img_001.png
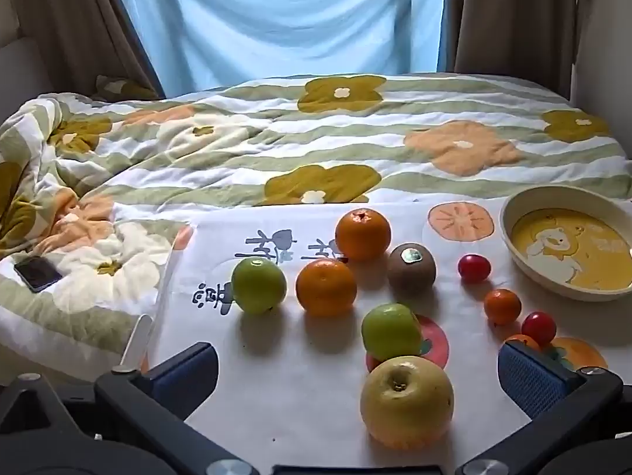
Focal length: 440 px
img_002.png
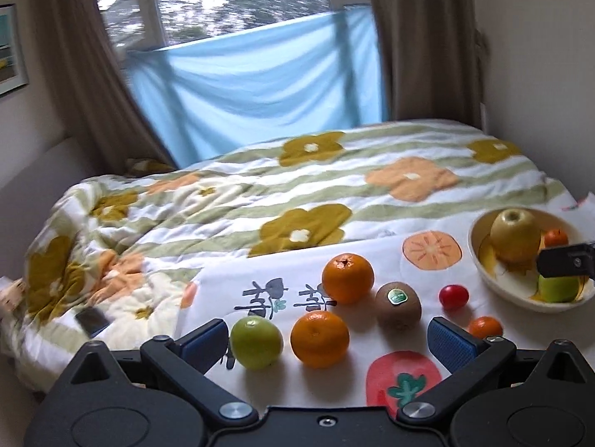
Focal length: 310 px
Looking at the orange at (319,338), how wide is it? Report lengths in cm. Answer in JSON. {"result_cm": 6}
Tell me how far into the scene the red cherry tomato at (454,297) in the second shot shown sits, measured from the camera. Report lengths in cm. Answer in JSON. {"result_cm": 32}
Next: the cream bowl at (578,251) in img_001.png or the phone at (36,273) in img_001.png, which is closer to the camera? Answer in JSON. {"result": "cream bowl"}
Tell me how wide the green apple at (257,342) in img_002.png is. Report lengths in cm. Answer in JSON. {"result_cm": 6}
